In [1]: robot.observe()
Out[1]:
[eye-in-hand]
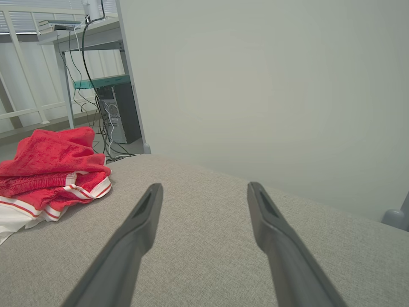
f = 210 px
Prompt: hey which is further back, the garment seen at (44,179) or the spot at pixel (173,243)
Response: It would be the garment seen at (44,179).

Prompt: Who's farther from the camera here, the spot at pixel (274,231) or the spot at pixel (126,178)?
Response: The spot at pixel (126,178) is deeper.

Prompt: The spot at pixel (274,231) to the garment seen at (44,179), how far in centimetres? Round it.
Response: Roughly 39 cm in a straight line.

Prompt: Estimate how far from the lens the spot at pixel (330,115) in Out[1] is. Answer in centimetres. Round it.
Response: Close to 53 cm.

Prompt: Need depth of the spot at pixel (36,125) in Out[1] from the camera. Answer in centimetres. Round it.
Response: It's about 222 cm away.

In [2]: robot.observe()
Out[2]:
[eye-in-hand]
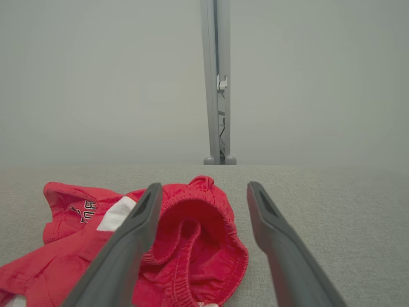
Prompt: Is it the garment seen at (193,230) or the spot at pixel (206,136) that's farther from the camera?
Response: The spot at pixel (206,136) is deeper.

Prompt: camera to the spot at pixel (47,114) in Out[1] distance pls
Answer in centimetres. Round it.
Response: Depth: 232 cm.

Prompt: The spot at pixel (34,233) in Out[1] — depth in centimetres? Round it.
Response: 31 cm or so.

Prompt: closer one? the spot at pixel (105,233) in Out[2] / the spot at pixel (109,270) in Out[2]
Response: The spot at pixel (109,270) in Out[2] is the nearer one.

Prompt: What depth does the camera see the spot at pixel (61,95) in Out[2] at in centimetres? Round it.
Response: Around 70 cm.

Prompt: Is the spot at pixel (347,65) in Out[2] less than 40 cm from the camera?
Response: no

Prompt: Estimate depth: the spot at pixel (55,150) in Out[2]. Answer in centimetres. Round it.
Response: Depth: 79 cm.

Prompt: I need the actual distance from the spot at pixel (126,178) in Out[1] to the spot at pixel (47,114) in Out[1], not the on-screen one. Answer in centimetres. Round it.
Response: About 250 cm.

